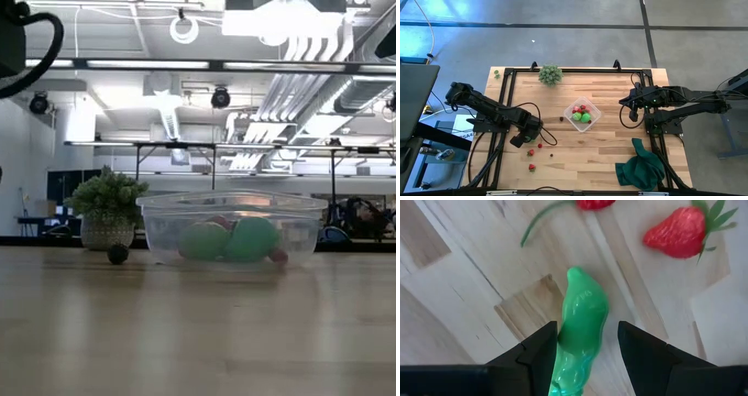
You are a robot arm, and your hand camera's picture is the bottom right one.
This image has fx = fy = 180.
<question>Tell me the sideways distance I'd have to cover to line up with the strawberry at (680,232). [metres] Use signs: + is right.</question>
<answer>0.054</answer>
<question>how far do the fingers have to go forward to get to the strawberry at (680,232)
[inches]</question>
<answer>0.7</answer>
